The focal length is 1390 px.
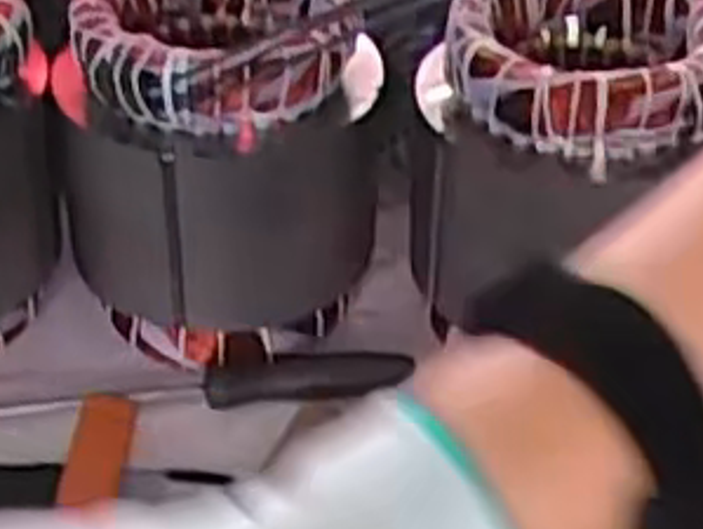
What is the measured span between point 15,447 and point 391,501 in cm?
42.6

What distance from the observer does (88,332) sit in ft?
2.445

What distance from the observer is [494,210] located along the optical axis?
649mm

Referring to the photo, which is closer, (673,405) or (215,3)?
(673,405)

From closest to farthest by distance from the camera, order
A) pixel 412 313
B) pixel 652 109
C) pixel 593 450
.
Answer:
1. pixel 593 450
2. pixel 652 109
3. pixel 412 313

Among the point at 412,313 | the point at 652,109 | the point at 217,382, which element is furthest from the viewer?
the point at 412,313

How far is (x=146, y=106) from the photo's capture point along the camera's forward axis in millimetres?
625

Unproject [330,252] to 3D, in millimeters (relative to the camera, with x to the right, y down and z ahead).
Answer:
(-11, -6, 692)

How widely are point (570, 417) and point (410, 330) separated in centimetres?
48.0

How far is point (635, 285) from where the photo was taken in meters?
0.292

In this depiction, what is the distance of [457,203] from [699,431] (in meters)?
0.376

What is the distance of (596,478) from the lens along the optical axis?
10.64 inches

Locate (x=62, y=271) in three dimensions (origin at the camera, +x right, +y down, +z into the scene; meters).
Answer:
(-0.154, 0.004, 0.740)

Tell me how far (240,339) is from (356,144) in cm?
11.4

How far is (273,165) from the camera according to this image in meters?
0.645

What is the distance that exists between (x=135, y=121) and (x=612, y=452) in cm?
40.8

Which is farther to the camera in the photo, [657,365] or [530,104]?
[530,104]

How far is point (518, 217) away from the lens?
0.647m

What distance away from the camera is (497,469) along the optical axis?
10.62 inches

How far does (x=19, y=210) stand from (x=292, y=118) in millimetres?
152

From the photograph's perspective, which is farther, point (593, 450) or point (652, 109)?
point (652, 109)

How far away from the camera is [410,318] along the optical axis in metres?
0.760

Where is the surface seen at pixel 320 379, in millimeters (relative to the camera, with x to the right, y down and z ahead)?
(-15, 58, 699)
